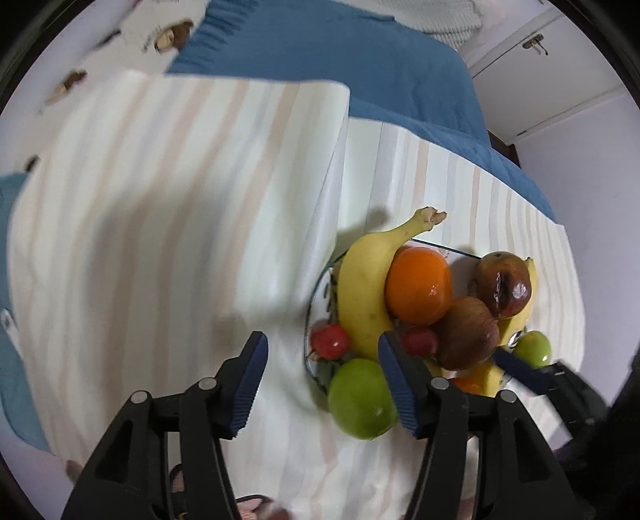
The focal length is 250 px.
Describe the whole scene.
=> A plate piled with assorted fruit, including a banana and an orange, sits on a pale striped cloth. Black gripper fingers with blue pads reach in from the bottom of the view. Blue fabric lies further back, with a white cabinet door and a pale wall at the upper right.
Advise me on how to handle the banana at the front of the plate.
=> Grip it gently around the middle so the soft flesh doesn't bruise.
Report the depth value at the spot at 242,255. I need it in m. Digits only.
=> 0.153
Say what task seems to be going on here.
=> A gripper seems to be reaching toward a plate of fruit to pick up or arrange pieces.
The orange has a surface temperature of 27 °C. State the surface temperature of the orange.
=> 27 °C
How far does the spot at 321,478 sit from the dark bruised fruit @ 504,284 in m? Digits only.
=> 0.228
